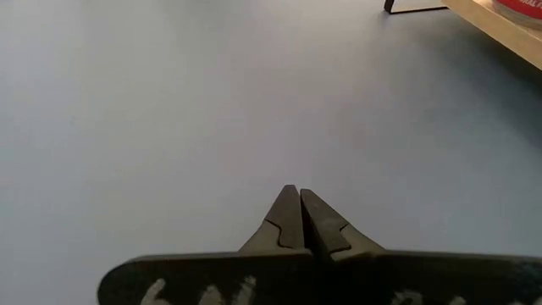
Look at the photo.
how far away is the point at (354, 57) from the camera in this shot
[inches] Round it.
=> Maybe 9 inches.
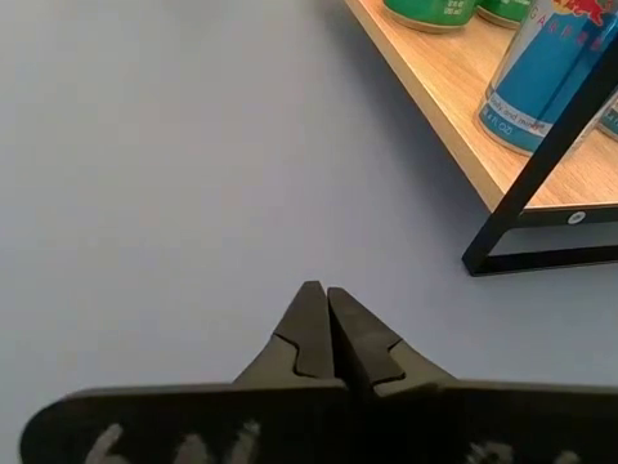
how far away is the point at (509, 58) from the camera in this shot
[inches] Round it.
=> Maybe 8 inches.
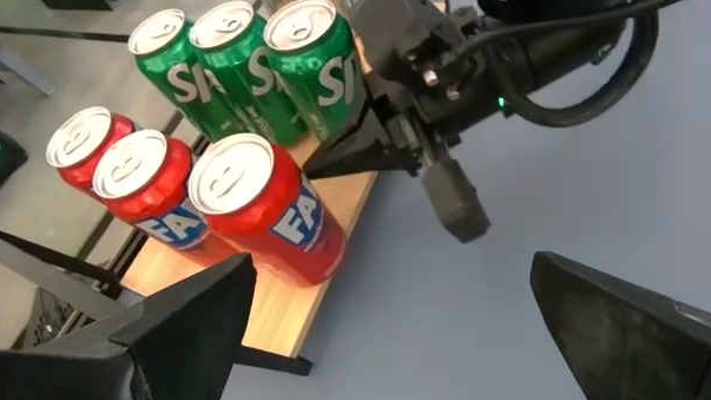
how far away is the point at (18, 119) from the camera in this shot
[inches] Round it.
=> Maybe 90 inches.
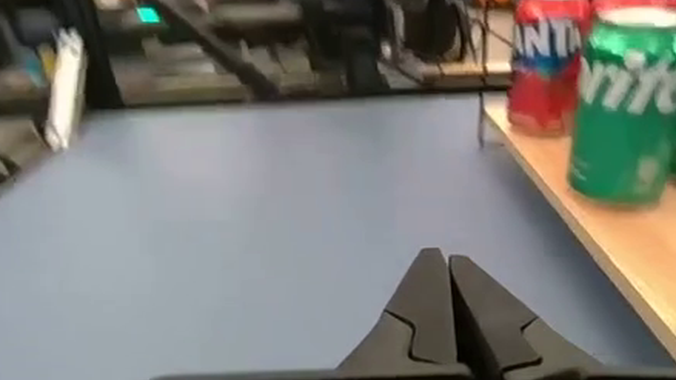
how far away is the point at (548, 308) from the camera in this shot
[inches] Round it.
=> Maybe 12 inches.
